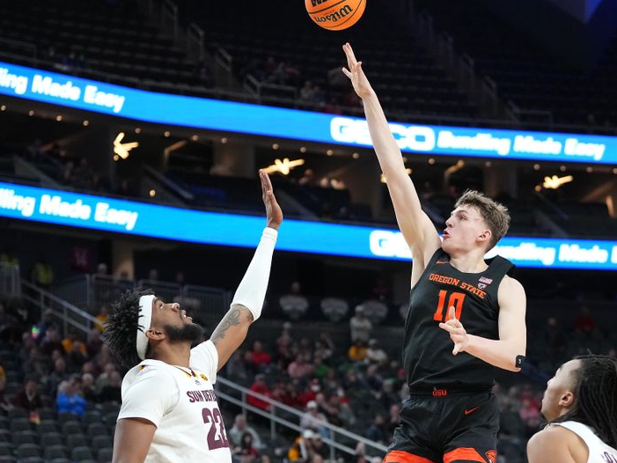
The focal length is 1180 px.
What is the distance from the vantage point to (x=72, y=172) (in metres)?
25.1

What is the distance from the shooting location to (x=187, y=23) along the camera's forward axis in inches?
1249

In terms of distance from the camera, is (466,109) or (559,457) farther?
(466,109)

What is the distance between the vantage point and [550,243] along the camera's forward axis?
2886 cm

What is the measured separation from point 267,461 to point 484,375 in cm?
1092

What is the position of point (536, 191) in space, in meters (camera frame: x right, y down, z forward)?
(6.56, -1.15, 33.80)

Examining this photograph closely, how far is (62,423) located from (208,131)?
42.0 feet

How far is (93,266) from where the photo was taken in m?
27.2

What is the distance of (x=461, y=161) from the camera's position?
101 feet

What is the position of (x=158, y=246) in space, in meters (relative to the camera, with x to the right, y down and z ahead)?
(-3.44, 0.33, 27.13)

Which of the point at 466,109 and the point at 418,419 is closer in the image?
the point at 418,419

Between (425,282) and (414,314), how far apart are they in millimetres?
170

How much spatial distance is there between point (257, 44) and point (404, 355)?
26915mm

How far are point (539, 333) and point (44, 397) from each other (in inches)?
528

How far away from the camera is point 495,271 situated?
5.44m

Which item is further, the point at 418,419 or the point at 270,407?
the point at 270,407

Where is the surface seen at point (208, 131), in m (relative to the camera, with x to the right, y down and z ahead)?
(-2.39, -2.37, 27.98)

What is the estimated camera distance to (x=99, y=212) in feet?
81.7

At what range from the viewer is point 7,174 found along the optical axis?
23.7 m

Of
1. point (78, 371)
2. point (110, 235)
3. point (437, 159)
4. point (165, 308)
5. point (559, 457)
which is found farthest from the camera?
point (437, 159)

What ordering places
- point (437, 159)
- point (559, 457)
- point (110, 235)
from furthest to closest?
point (437, 159), point (110, 235), point (559, 457)

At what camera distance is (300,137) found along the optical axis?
2826 centimetres

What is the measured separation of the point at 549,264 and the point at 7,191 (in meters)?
13.1
